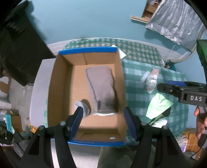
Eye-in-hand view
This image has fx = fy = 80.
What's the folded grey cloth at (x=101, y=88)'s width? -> around 92 mm
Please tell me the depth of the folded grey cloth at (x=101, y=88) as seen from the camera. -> around 279 mm
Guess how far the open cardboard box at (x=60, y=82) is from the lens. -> around 280 mm
